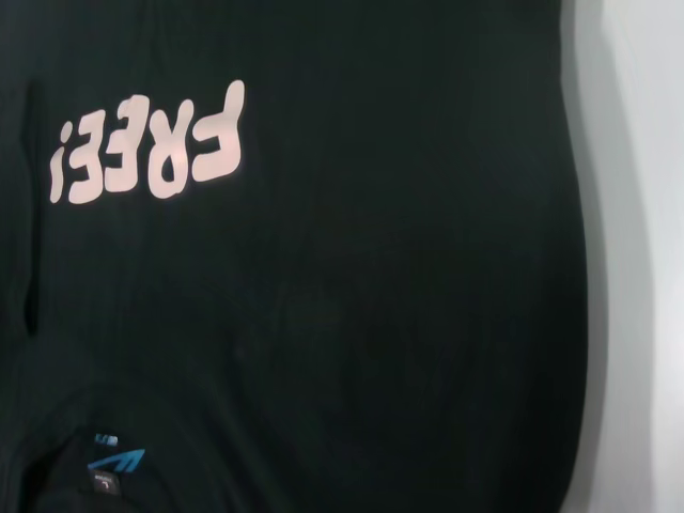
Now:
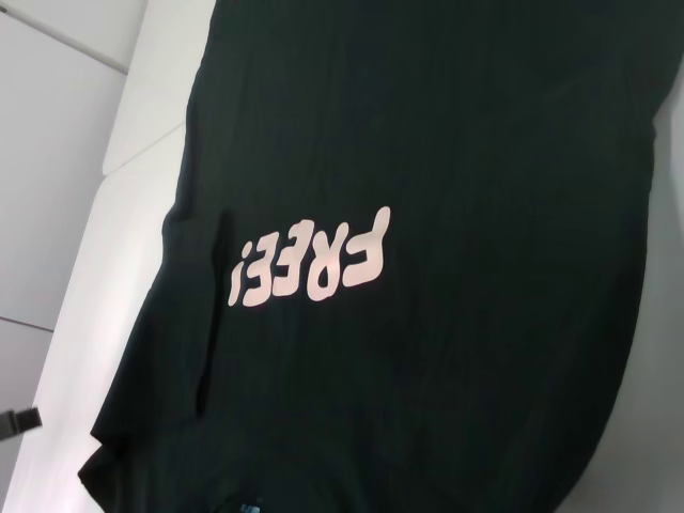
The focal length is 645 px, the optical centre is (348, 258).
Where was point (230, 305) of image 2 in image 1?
[53, 202]
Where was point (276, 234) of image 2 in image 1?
[101, 113]
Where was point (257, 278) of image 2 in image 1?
[83, 169]
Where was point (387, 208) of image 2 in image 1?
[240, 83]
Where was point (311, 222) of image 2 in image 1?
[145, 99]
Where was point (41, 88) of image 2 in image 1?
out of view
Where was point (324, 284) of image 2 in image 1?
[169, 178]
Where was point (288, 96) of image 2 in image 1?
out of view
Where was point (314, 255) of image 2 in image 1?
[153, 142]
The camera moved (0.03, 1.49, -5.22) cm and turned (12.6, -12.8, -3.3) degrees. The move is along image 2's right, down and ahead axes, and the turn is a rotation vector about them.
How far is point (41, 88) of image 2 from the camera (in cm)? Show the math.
In image 1: out of view, so can't triangulate
Depth by eye ≈ 89.6 cm
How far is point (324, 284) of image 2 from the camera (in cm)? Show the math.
In image 1: (169, 178)
Lens distortion: small
With the camera's turn undone = (169, 178) rotated by (-12.6, 12.8, 3.3) degrees = (319, 316)
Shift in y = 316 - 284 = 32 px
Pixels from centre = 316 - 258 = 58 px
Depth = (focal length · move down - pixels from centre · move ahead) / shift = (645 · 1.49 - 58 · (-5.22)) / 32 = (961.05 - (-302.76)) / 32 = 1263.81 / 32 = 39.5 cm
